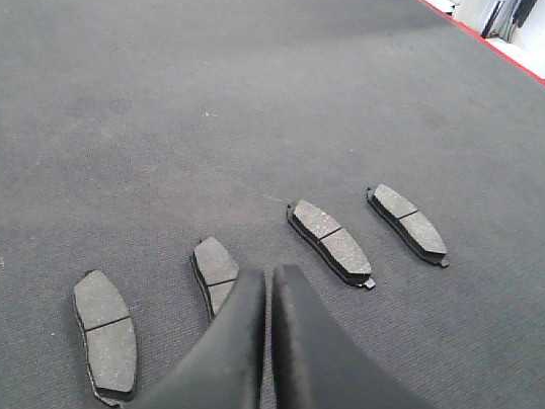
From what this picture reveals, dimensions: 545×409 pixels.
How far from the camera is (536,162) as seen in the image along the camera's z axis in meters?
0.67

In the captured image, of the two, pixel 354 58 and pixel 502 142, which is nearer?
pixel 502 142

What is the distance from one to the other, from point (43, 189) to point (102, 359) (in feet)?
0.61

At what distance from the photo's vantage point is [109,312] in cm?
37.3

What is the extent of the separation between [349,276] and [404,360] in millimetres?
81

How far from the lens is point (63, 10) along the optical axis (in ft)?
2.28

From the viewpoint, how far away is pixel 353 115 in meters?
0.66

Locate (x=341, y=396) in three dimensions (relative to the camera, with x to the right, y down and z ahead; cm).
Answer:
(0.9, 2.6, 7.0)

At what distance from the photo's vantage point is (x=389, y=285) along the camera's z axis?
46.4 cm

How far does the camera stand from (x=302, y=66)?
28.50 inches

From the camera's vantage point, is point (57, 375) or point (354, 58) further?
point (354, 58)

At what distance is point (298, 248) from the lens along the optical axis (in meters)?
0.47

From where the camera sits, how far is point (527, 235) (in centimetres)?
55.7

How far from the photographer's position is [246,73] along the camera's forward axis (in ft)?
2.22

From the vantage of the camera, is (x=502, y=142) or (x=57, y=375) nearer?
(x=57, y=375)

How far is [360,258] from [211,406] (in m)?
0.40

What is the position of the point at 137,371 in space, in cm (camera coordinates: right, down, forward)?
(-9.5, 11.7, 36.0)

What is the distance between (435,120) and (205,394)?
0.68 m

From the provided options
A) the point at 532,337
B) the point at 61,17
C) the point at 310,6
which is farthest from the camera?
the point at 310,6

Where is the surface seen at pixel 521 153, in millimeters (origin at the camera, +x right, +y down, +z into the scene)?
(333, -69, 673)

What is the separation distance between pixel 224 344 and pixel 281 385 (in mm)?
12

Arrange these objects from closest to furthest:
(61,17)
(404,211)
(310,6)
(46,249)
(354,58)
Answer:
(46,249)
(404,211)
(61,17)
(354,58)
(310,6)

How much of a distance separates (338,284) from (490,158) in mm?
326
